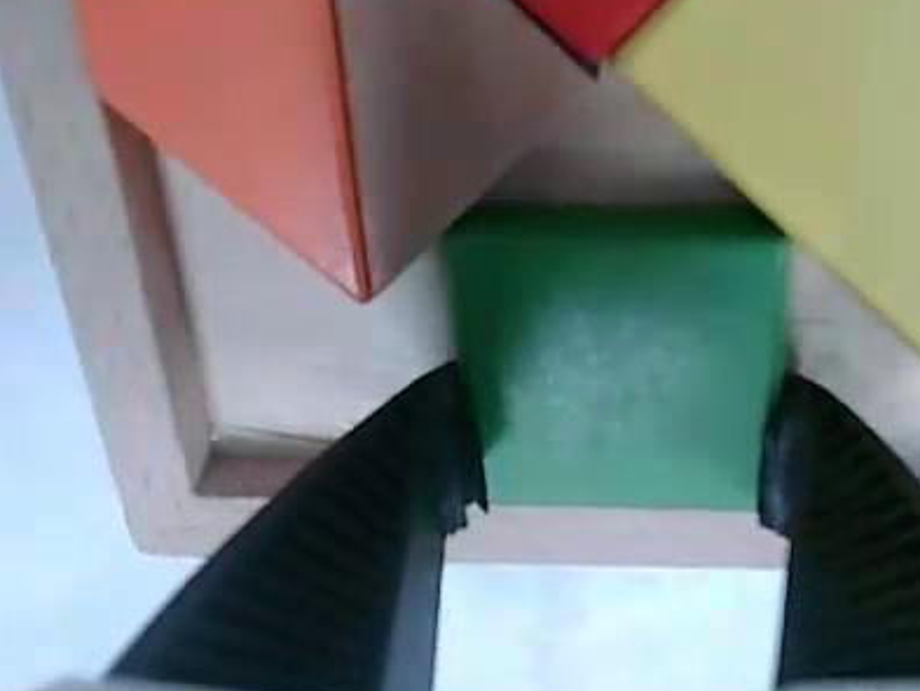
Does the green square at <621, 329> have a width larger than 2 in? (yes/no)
no
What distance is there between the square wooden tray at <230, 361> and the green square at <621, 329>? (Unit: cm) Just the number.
5.0
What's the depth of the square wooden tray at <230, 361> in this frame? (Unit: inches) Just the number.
5.2
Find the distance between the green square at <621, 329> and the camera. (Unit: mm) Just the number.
121
